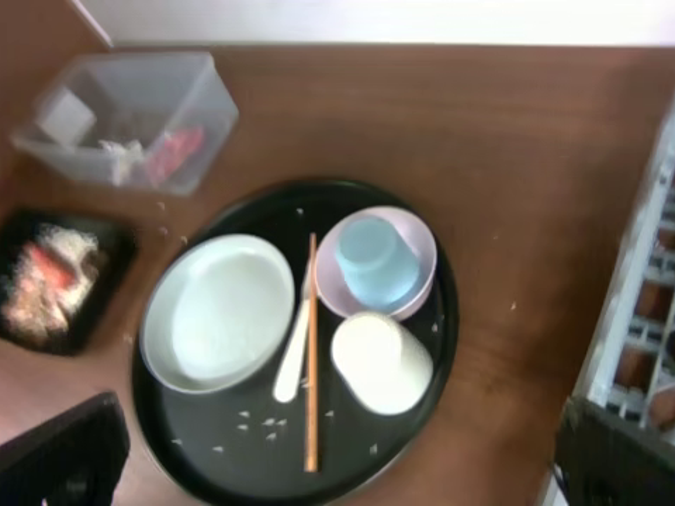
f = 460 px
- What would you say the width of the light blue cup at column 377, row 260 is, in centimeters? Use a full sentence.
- The light blue cup at column 377, row 260 has a width of 6.3cm.
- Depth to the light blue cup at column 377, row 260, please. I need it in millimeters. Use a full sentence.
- The range from the camera to the light blue cup at column 377, row 260 is 388mm.
